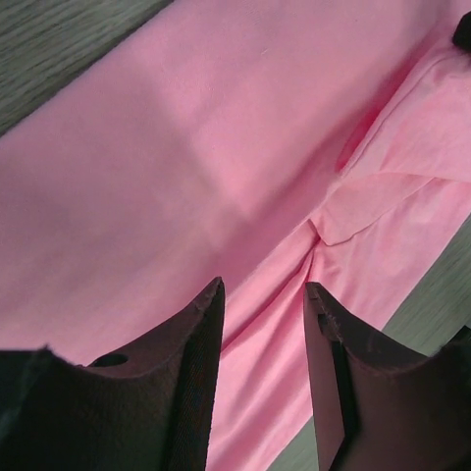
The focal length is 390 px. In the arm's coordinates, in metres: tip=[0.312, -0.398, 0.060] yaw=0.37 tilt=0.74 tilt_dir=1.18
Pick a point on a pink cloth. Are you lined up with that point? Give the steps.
Pink cloth: at (272, 144)
Spot straight below the gripper: (218, 248)
Offset right in the picture ≈ 0.026 m
Offset up in the picture ≈ 0.048 m
Picture right, in the arm's axes = (cos(yaw), sin(yaw)) = (cos(0.37), sin(0.37)) = (0.932, 0.362)
Picture up, in the arm's axes = (-sin(yaw), cos(yaw)) = (-0.362, 0.932)
Move = offset right × picture right + offset up × picture up = 0.026 × (0.932, 0.362) + 0.048 × (-0.362, 0.932) = (0.007, 0.054) m
New position = tip + move = (0.312, -0.398) + (0.007, 0.054) = (0.319, -0.344) m
Length of the move = √(0.007² + 0.054²) = 0.054 m
Lined up (within 0.02 m)? 0.054 ≥ 0.02, so no
